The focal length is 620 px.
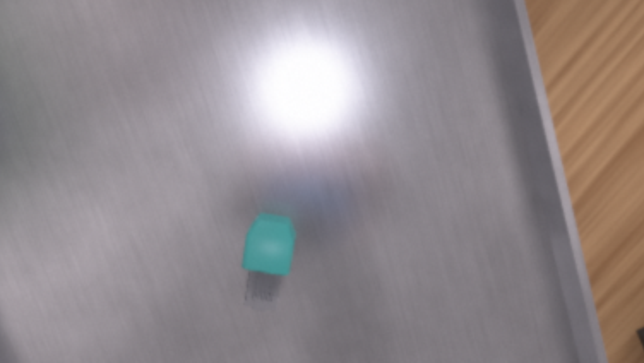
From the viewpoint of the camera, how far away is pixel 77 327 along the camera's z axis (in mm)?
236

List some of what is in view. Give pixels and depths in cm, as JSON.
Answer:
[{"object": "plug", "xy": [268, 259], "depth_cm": 21.5}, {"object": "tray", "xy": [194, 105], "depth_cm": 21.8}]

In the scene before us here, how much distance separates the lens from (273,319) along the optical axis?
23.5 centimetres

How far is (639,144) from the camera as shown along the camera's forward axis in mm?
223

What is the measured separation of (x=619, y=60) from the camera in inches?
8.55

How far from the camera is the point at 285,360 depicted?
0.239 metres

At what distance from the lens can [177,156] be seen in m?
0.222

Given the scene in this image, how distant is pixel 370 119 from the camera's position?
0.219 meters

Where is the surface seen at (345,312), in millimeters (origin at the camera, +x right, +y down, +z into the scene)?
(9, 49, 234)

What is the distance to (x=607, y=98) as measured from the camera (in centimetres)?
22.0
